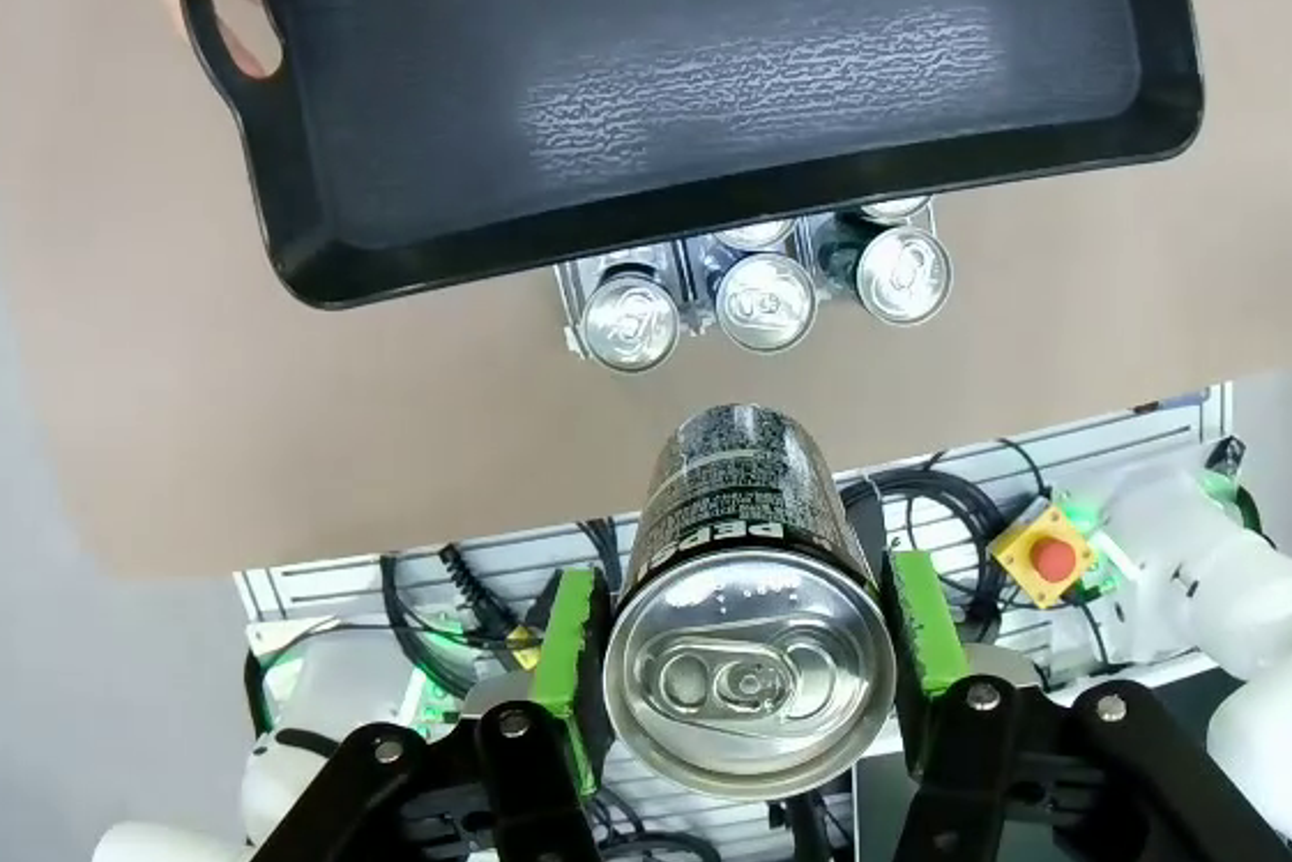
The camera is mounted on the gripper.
Looking at the can near [763, 293], how wide is it, in millimetres? Number only.
=> 51
Between the can near [763, 293] and the tray near [579, 35], what's closest to the camera?
=> tray
